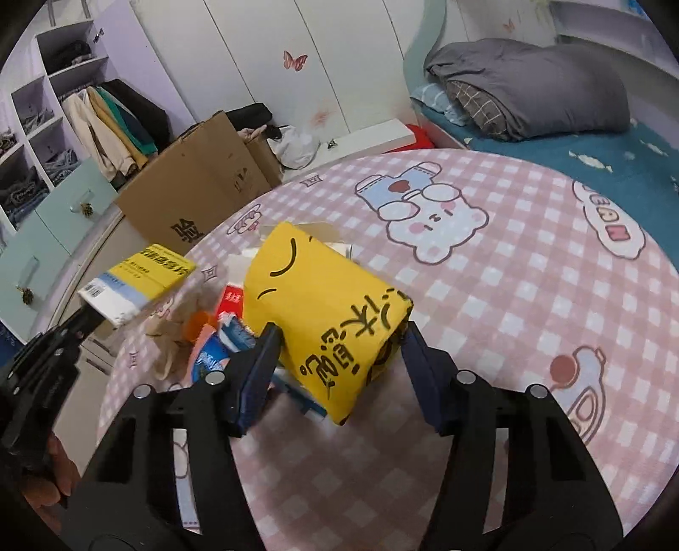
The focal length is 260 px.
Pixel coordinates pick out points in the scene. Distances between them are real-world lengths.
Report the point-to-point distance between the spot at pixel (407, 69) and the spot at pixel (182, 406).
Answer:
143.6 cm
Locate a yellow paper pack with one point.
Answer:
(318, 305)
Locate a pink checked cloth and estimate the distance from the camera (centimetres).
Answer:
(531, 305), 11.2 cm
